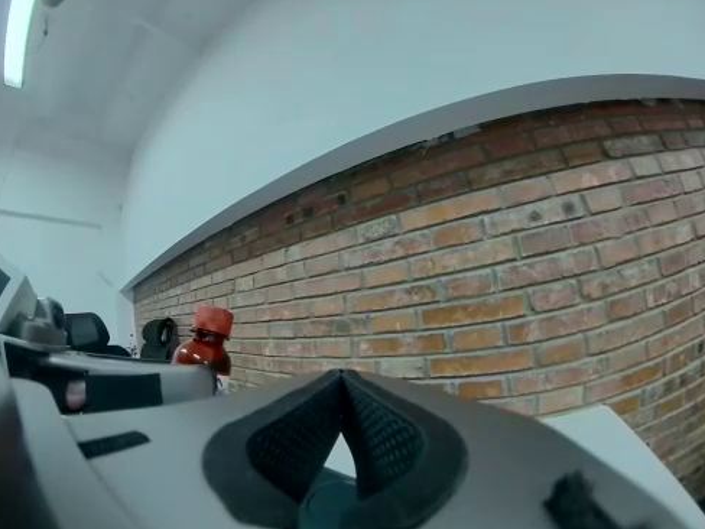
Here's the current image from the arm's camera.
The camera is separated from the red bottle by 147 millimetres.
